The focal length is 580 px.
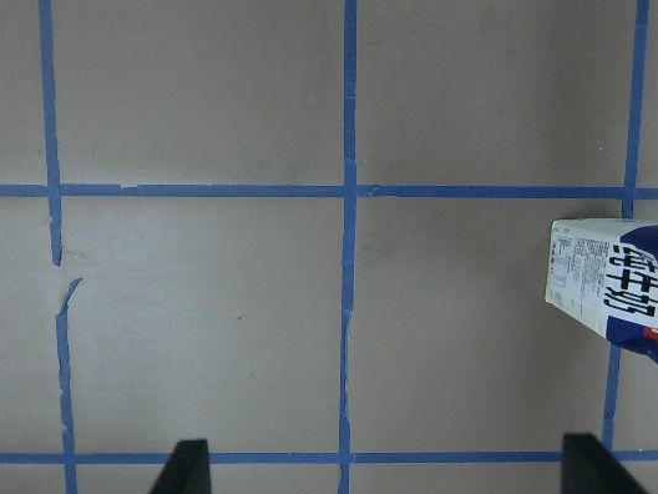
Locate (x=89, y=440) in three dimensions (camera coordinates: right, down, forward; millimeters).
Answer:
(-214, 173, 523)

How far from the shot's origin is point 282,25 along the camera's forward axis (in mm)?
465

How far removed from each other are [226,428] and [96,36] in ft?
1.14

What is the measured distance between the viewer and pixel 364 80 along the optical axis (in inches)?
18.60

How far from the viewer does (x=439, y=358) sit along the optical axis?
0.51 m

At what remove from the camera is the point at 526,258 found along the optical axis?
498 millimetres

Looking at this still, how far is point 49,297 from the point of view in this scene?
500 millimetres

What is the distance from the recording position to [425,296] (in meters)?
0.50

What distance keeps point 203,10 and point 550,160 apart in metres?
0.31

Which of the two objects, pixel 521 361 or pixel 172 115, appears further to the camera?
pixel 521 361

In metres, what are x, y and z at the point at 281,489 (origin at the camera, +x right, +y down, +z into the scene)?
(-0.044, 0.221, 0.532)

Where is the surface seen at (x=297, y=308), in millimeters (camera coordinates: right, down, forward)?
(-27, 53, 504)

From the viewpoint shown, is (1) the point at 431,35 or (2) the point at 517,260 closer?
(1) the point at 431,35

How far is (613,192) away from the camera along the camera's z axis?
489 millimetres

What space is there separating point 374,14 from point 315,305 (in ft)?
0.81

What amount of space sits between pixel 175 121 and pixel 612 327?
1.200 feet

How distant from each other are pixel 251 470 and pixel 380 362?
154 mm

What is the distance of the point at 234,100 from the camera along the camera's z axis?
474 mm

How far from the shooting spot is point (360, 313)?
0.51m

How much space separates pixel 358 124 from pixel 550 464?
0.35 meters

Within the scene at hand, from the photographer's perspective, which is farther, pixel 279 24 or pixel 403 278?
pixel 403 278
